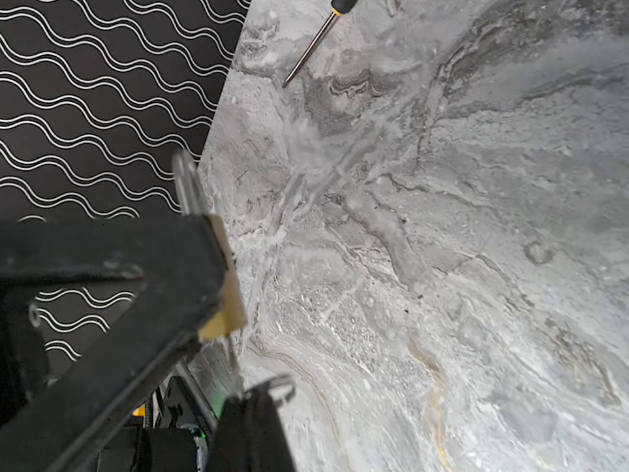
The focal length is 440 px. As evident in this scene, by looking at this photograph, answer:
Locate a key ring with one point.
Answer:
(277, 386)

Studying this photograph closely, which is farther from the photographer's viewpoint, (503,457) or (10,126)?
(10,126)

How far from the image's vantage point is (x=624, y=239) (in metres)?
0.233

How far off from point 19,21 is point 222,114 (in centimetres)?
28.3

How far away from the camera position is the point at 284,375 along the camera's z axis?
0.393 metres

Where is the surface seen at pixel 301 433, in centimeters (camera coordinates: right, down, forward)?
(-1.4, 14.1, 36.8)

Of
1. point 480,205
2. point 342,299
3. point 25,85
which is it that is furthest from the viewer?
point 25,85

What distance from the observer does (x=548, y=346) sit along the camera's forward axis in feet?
0.823

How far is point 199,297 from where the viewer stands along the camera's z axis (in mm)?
84

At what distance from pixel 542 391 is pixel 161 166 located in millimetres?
556

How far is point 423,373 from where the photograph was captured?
0.300 metres

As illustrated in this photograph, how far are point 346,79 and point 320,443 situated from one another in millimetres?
284

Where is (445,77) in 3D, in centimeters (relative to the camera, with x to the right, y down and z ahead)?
(9.2, -10.9, 32.1)

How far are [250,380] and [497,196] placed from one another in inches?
10.57

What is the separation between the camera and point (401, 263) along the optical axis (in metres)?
0.324

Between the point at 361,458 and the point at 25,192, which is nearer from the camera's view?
the point at 361,458

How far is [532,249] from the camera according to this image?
0.263 metres

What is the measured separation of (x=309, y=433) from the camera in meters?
0.362
